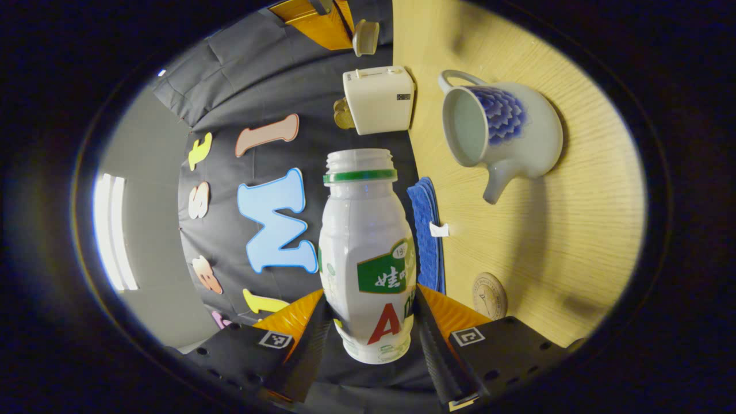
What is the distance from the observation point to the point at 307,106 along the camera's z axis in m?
0.552

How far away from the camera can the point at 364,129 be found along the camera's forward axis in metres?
0.462

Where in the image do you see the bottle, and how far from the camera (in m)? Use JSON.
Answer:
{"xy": [367, 252], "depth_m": 0.084}

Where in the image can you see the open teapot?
[517, 135]

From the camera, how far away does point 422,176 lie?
0.487 m

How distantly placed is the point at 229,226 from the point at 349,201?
0.778 m

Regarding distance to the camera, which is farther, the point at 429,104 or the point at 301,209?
the point at 301,209

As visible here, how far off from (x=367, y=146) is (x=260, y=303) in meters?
0.841

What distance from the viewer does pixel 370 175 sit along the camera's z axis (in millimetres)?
86

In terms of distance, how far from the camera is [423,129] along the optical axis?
376 millimetres

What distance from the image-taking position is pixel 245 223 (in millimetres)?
594

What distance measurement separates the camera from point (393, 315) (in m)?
0.092

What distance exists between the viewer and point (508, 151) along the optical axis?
0.070m

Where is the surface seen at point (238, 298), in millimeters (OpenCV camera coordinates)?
(-642, 489, 635)

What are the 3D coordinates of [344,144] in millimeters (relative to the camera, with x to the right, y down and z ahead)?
(-77, -242, 551)

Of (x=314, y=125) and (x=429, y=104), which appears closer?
(x=429, y=104)

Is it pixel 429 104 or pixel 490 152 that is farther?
pixel 429 104

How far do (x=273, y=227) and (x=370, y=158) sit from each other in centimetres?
59.8

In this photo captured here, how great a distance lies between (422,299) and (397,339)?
0.132 ft
